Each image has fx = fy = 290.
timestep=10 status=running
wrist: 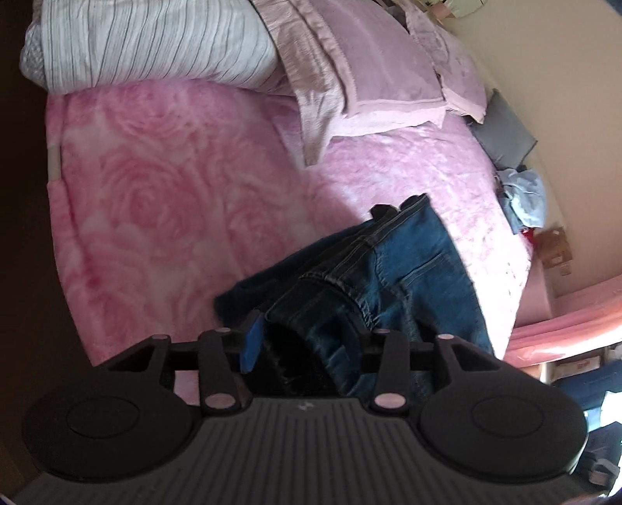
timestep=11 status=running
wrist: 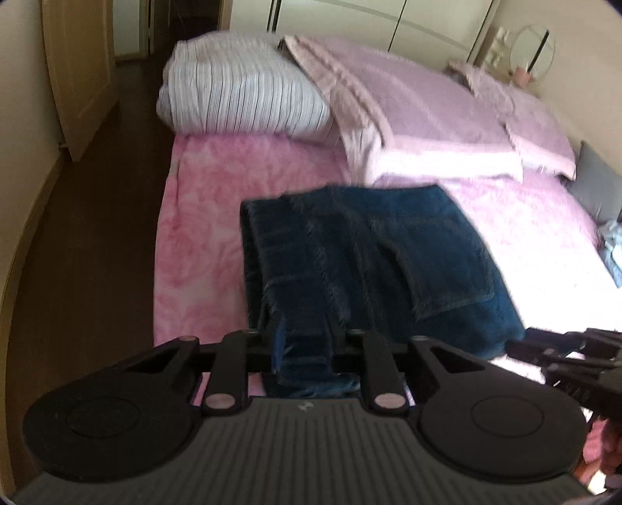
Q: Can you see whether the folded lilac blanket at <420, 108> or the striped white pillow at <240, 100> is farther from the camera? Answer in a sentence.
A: The folded lilac blanket sits farther back.
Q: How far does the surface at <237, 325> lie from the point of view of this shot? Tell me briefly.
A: Somewhere near 321 millimetres.
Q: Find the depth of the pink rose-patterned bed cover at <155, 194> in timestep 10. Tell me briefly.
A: 272 millimetres, roughly.
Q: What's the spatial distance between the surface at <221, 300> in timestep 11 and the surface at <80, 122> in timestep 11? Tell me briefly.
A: Roughly 1465 millimetres in a straight line.
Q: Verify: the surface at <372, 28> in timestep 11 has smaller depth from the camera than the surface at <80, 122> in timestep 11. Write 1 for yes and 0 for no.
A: 0
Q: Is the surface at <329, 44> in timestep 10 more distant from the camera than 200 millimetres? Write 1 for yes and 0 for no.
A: 1
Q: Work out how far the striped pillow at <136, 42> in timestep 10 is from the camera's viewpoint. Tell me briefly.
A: About 216 millimetres from the camera.
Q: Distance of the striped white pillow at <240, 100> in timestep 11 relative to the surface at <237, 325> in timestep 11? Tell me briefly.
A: approx 396 millimetres
